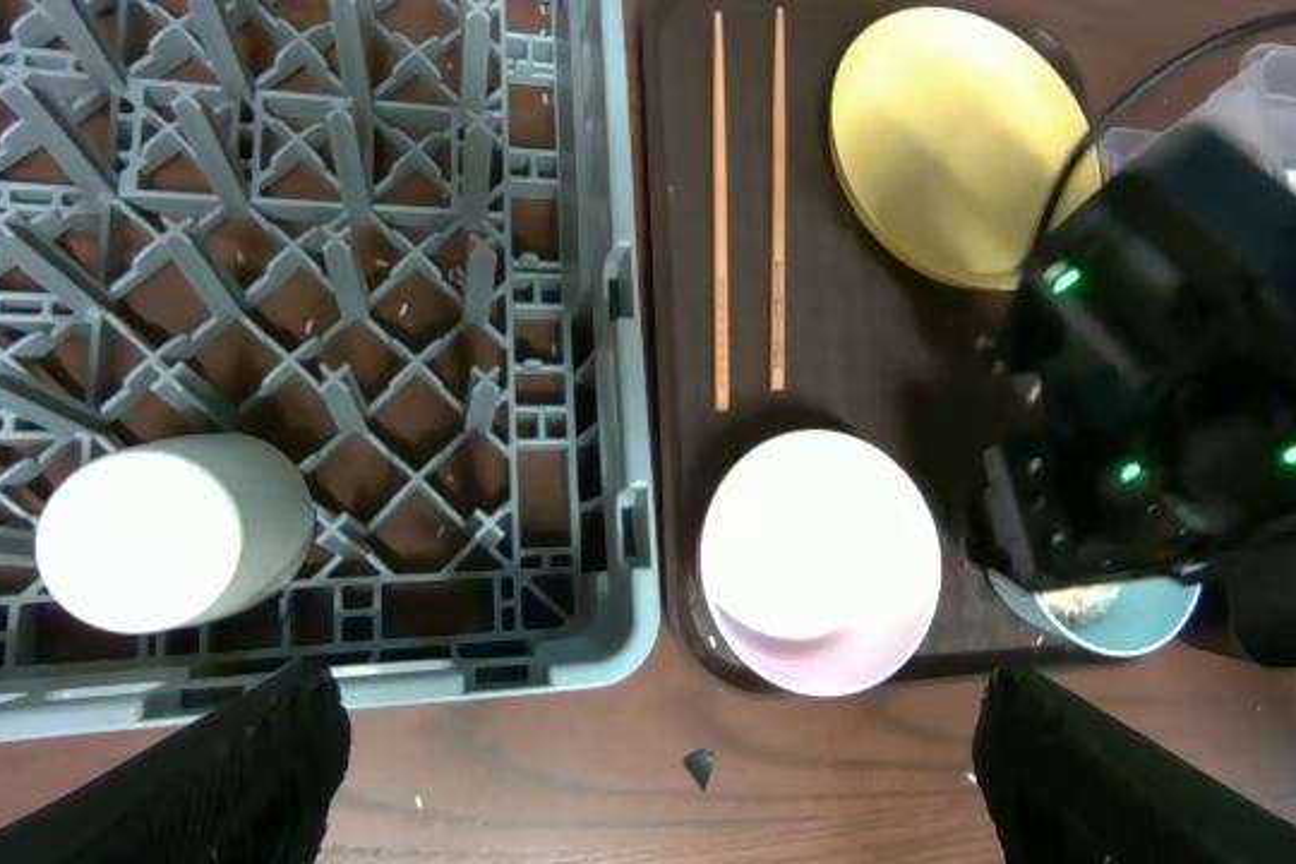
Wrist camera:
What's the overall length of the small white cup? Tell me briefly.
Maybe 3.9 inches.
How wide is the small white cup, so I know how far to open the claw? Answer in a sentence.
I'd put it at 2.3 inches.
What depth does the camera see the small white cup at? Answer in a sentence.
The small white cup sits about 9.3 inches away.
